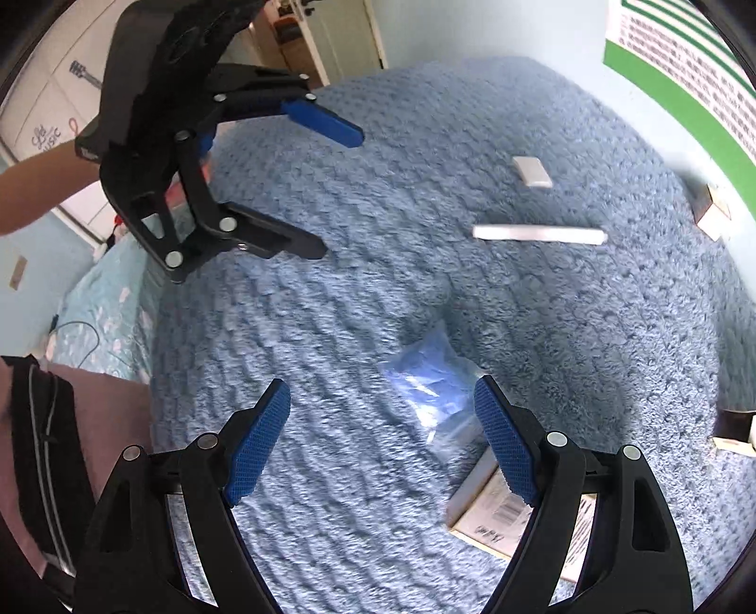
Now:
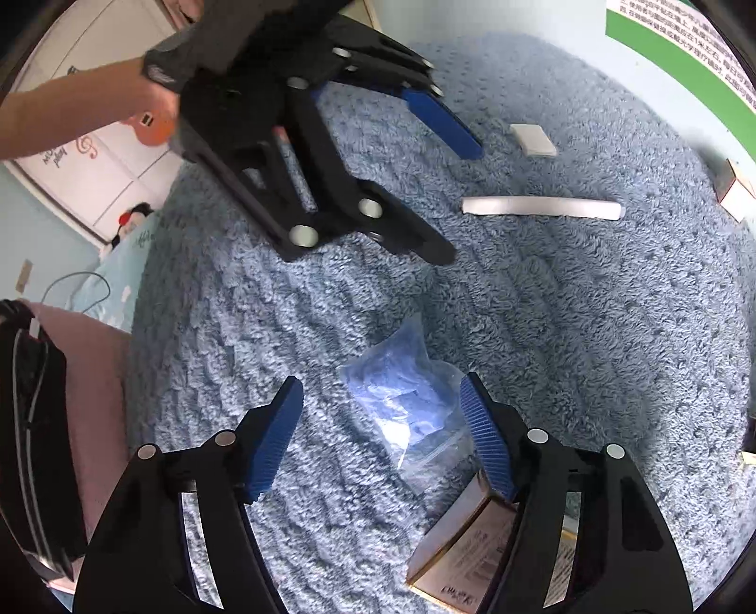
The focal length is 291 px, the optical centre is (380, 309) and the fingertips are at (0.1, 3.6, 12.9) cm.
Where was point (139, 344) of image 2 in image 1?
[164, 347]
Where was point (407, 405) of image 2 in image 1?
[438, 390]
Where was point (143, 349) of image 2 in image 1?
[169, 351]
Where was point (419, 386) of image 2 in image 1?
[447, 376]
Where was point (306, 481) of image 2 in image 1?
[347, 460]
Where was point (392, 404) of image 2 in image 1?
[426, 390]
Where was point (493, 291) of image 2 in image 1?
[498, 303]
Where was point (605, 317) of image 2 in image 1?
[586, 324]
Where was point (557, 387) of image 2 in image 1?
[548, 378]
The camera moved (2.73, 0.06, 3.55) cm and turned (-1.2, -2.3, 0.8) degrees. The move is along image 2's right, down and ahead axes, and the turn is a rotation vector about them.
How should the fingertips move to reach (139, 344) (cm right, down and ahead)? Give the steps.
In image 1: (164, 347)
Lens distortion: too large to triangulate
Depth ~ 21.4 cm
Right of the camera ~ -24.2 cm
Down from the camera ~ 3.5 cm
From the fingertips = (right, down, depth) - fingertips = (-24.2, 3.5, 21.4) - (0.1, 3.6, 12.9) = (-24.3, -0.1, 8.5) cm
Between the fingers? no
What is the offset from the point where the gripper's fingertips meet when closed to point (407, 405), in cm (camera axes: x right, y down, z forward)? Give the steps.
In image 1: (438, 390)
Lens distortion: small
Without the rotation = (438, 390) rotated by (1.2, 2.3, -0.8) degrees = (451, 383)
Shift in x = 451 - 407 = 44 px
Pixels from centre = 451 - 380 = 71 px
Depth = (focal length * move right - pixels from centre * move ahead) / shift = (291 * 2.73 - 71 * 3.55) / 44 = (794.43 - 252.05) / 44 = 542.38 / 44 = 12.3 cm
Right of the camera ~ 1.2 cm
Down from the camera ~ 4.2 cm
From the fingertips = (right, down, depth) - fingertips = (1.2, 4.2, 12.3) - (0.1, 3.6, 12.9) = (1.1, 0.6, -0.6) cm
Between the fingers? yes
